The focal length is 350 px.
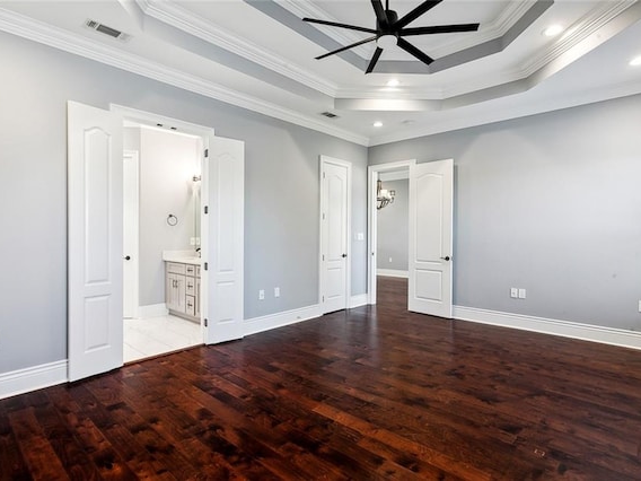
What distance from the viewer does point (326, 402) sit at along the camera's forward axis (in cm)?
269

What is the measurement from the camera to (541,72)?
3.88 metres

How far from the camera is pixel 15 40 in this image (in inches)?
110

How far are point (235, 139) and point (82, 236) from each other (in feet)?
6.69

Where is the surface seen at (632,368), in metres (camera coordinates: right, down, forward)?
(3.07, 1.26, 3.41)

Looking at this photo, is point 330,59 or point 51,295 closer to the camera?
point 51,295

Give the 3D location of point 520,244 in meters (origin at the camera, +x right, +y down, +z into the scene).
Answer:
(2.81, 0.06, 4.85)

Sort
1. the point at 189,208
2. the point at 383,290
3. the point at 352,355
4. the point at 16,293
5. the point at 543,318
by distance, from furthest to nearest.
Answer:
the point at 383,290 → the point at 189,208 → the point at 543,318 → the point at 352,355 → the point at 16,293

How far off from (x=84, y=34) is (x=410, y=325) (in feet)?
16.2

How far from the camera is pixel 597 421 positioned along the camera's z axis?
2.44m

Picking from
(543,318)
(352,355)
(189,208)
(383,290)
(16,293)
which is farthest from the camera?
(383,290)

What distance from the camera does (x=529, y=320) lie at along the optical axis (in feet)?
15.6

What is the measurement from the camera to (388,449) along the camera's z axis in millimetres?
2105

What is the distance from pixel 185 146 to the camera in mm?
5876

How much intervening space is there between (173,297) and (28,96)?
130 inches

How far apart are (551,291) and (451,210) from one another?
171 centimetres

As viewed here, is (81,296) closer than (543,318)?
Yes

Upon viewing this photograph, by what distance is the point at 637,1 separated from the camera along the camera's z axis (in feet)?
9.10

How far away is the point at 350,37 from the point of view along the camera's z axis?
3833 millimetres

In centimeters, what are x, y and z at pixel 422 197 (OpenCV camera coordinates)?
(168, -71, 567)

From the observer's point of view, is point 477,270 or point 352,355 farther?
point 477,270

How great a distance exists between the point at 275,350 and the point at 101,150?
2.67 m

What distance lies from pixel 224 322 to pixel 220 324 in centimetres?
5
